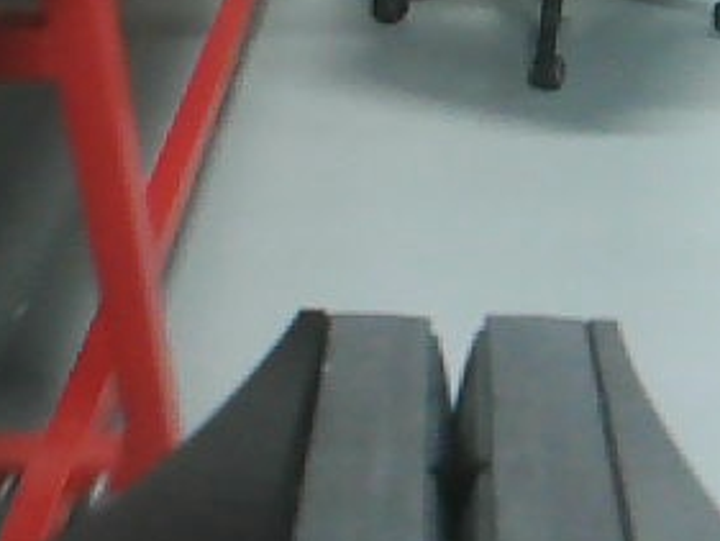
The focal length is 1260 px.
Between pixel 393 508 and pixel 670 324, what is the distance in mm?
1411

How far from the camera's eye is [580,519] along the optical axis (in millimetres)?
93

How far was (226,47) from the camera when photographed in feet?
5.78

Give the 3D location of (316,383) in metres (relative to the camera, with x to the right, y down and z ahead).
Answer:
(-0.004, 0.010, 0.111)

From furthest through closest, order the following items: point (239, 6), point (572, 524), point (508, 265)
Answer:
point (239, 6) → point (508, 265) → point (572, 524)

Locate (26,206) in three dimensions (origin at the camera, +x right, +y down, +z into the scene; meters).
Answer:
(-0.437, -0.086, 1.696)

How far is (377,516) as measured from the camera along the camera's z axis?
0.09 meters

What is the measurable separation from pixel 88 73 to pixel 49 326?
63.1 cm

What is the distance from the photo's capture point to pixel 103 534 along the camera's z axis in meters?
0.09

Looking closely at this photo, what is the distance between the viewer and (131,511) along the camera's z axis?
0.09 meters

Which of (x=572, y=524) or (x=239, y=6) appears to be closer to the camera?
(x=572, y=524)

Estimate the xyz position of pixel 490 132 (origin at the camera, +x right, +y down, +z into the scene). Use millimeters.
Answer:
(190, -201, 1823)

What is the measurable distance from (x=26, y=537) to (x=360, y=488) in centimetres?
103.3

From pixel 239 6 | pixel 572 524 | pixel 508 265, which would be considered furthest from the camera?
pixel 239 6

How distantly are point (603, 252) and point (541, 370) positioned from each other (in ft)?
4.90

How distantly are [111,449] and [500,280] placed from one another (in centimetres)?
57.4

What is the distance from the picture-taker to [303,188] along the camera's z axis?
1.72m

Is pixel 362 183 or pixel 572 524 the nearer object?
pixel 572 524

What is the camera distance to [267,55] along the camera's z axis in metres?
2.04

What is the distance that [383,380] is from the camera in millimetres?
111

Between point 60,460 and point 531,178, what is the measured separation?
2.709 ft

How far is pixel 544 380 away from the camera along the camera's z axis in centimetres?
11.0
